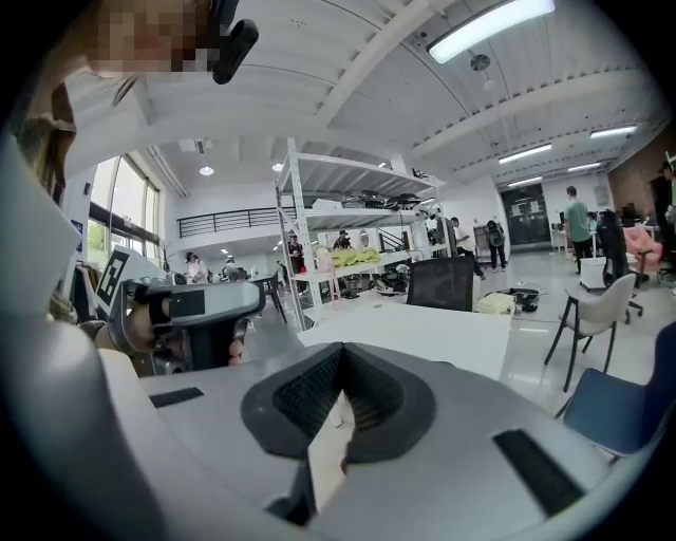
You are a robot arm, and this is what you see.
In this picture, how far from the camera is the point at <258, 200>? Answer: 6.17 metres from the camera.
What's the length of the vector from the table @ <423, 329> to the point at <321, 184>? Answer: Approximately 1.50 metres.
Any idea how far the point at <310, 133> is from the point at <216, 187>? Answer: I get 6.34 metres.
